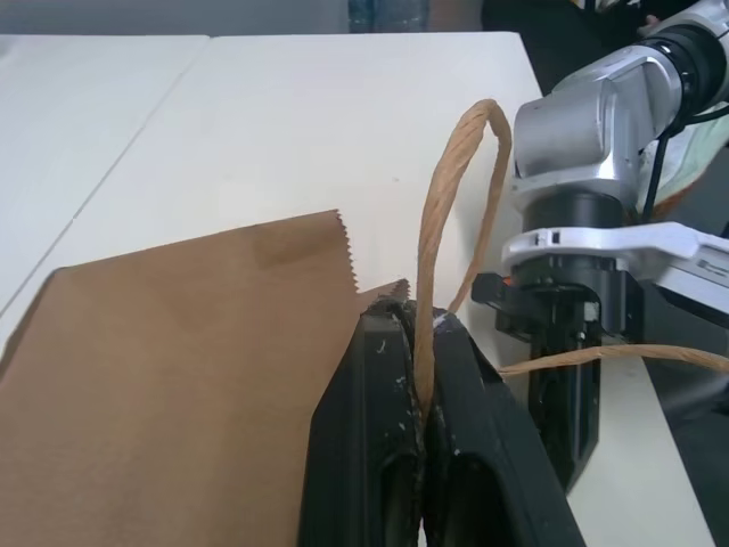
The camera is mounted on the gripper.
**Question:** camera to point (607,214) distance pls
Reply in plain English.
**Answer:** From the lens, point (607,214) is about 0.208 metres away.

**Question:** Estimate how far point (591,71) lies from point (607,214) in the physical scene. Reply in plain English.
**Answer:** As the crow flies, point (607,214) to point (591,71) is 0.092 metres.

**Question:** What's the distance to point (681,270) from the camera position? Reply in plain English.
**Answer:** Point (681,270) sits 0.182 metres from the camera.

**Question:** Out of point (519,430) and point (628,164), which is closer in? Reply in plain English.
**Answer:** Between point (519,430) and point (628,164), the one more in the foreground is point (519,430).

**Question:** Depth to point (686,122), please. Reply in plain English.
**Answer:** Seen from the camera, point (686,122) lies at a depth of 0.272 metres.

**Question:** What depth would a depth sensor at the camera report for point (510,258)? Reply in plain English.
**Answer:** The picture puts point (510,258) at a depth of 0.216 metres.

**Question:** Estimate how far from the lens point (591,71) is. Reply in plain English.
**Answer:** From where the picture was taken, point (591,71) is about 0.243 metres away.

